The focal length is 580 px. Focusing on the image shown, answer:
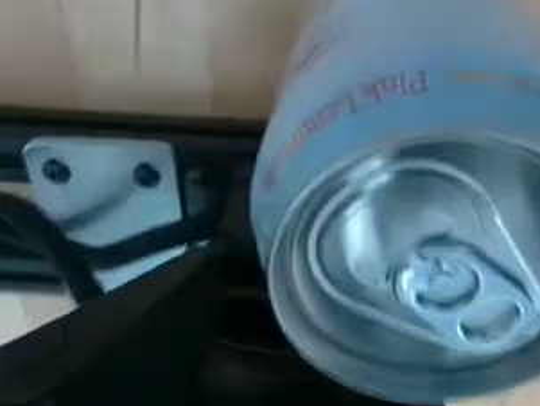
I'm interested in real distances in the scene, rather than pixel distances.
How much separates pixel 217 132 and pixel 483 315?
13.6 centimetres

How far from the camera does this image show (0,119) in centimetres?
21.8

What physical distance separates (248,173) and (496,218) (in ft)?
0.39

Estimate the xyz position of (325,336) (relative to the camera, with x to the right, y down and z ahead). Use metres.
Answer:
(0.009, 0.021, 0.094)

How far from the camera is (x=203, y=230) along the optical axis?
0.21 metres

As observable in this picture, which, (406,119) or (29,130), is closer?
(406,119)

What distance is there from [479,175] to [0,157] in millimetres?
184

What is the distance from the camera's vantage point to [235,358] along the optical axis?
115 millimetres

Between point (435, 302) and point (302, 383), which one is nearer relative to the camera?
point (435, 302)

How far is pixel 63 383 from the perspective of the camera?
0.07 meters

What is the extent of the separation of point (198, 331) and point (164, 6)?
0.13 meters

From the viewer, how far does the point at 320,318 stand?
94 mm

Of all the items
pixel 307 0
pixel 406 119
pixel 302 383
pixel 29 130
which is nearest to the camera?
pixel 406 119

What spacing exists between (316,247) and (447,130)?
0.087 ft

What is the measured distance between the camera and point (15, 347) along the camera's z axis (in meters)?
0.07

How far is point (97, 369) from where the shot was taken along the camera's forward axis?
0.07 m

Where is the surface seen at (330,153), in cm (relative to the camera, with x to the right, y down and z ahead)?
(0.9, -0.7, 8.2)

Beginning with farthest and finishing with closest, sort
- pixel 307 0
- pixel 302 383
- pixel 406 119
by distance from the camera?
pixel 307 0, pixel 302 383, pixel 406 119

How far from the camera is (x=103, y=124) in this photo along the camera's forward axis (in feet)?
0.69

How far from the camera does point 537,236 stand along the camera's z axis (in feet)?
0.27

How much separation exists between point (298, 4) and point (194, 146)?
0.06 meters

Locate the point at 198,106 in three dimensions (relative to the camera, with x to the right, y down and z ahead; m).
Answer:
(-0.026, -0.035, 0.217)

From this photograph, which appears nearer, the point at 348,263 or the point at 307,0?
the point at 348,263
